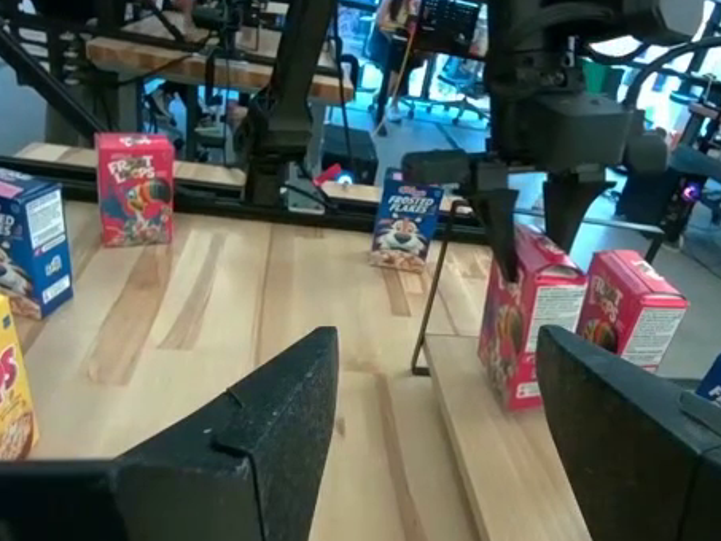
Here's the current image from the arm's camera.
### Who is nearer to the camera, the spot at pixel column 118, row 309 or the spot at pixel column 446, row 296?
A. the spot at pixel column 446, row 296 B. the spot at pixel column 118, row 309
B. the spot at pixel column 118, row 309

### What's the depth to the spot at pixel column 185, row 198?
A. 37.3 cm B. 265.0 cm C. 71.7 cm D. 137.9 cm
C. 71.7 cm

### Tell me the distance from the viewpoint to the spot at pixel column 292, row 511.
A. 7.6 cm B. 15.7 cm C. 32.5 cm D. 67.3 cm
A. 7.6 cm

### Please report the distance between the lens and the spot at pixel column 43, row 412.
A. 40.0 cm B. 66.0 cm
A. 40.0 cm

### The spot at pixel column 473, row 190 is how far from the camera?
A. 33.8 cm B. 63.6 cm
A. 33.8 cm

